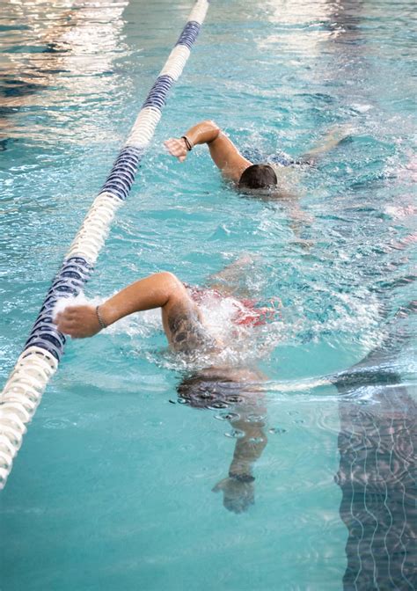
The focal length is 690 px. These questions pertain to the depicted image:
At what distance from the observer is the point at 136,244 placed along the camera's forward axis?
3.91 metres

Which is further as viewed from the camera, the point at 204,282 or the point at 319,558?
the point at 204,282

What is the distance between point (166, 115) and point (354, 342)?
153 inches

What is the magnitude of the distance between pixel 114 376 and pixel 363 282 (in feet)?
4.54

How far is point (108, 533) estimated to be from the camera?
1.92 metres

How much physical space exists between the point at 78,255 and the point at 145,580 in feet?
5.85

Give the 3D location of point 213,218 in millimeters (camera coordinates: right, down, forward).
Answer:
(30, -473, 4242)

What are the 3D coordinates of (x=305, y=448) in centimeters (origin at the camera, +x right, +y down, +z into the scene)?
(31, 48, 219)

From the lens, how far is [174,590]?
1756mm

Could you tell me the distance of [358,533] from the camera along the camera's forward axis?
1.83 metres

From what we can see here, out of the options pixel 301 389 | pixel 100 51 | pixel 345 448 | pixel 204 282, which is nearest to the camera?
pixel 345 448

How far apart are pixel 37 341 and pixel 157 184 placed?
2.37m

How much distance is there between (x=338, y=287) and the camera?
336 centimetres

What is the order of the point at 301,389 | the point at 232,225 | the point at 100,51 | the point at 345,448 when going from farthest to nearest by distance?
the point at 100,51 > the point at 232,225 > the point at 301,389 > the point at 345,448

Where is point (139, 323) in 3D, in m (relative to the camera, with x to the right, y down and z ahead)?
(-0.30, 0.12, 3.04)

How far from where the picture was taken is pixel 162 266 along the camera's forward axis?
3.68m

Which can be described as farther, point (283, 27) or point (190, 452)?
point (283, 27)

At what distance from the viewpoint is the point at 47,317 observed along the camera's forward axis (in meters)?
2.74

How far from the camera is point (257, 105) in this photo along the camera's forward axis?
6.43m

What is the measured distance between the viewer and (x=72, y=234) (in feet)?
13.1

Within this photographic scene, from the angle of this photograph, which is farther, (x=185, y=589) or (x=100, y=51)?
(x=100, y=51)

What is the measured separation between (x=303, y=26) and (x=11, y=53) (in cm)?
413

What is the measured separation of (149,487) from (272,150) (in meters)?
3.76
